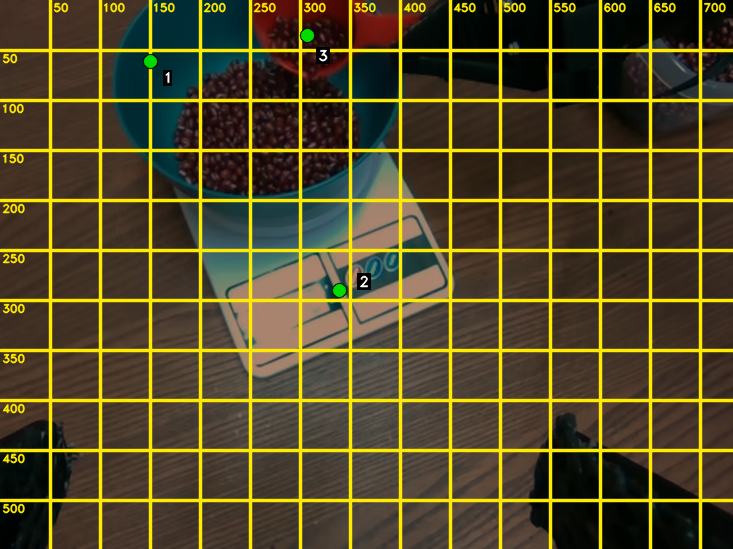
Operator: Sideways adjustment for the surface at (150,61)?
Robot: left: 98 mm
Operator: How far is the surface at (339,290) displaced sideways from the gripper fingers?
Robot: right: 20 mm
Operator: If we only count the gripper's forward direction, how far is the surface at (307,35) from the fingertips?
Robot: 268 mm
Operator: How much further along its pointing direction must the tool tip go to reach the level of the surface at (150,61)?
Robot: 262 mm
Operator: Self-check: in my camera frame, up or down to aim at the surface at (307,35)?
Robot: up
